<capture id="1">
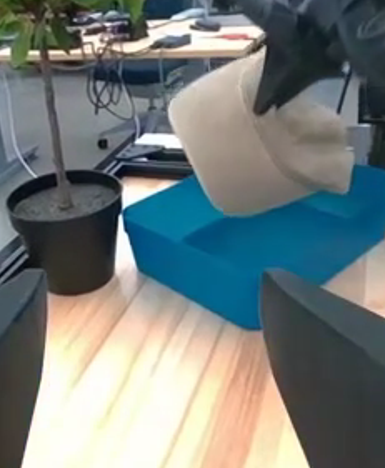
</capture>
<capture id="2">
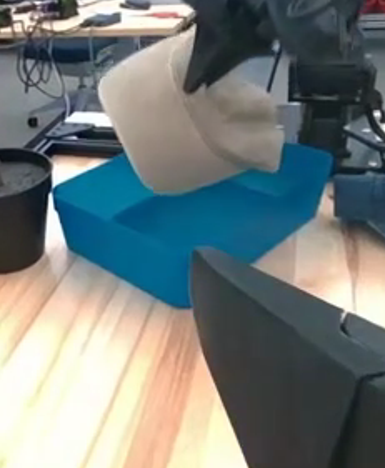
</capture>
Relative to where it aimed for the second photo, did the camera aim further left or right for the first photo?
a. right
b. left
b
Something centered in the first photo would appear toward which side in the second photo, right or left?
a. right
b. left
b
